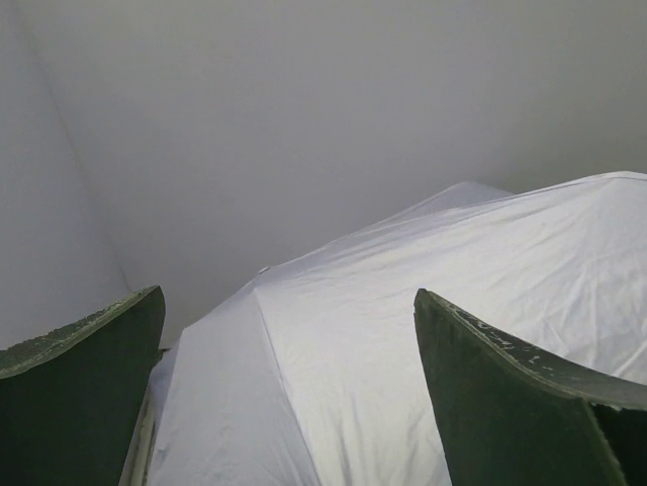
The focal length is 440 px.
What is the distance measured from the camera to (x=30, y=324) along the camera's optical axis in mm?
500

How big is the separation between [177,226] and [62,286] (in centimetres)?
23.5

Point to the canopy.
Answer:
(504, 285)

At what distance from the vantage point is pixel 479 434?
9.3 centimetres

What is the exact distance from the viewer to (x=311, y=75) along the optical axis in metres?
0.661

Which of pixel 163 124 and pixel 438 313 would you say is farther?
pixel 163 124

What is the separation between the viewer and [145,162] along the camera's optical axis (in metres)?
0.704

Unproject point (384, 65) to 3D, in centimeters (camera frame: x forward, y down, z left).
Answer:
(66.5, -26.8, -9.2)

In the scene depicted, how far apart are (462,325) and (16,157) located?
0.591 meters

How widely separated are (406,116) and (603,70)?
1.050ft

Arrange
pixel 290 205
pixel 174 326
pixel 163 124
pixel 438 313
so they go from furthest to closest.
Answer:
pixel 174 326 > pixel 290 205 > pixel 163 124 > pixel 438 313

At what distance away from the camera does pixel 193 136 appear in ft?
2.262

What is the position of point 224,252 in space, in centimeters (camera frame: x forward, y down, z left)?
(82.2, 1.9, 18.8)

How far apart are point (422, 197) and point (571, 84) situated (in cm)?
29.5

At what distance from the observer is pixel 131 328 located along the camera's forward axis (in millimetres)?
119

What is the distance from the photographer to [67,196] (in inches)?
24.69

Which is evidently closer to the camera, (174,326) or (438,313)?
(438,313)

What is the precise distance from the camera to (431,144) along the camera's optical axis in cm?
74.7
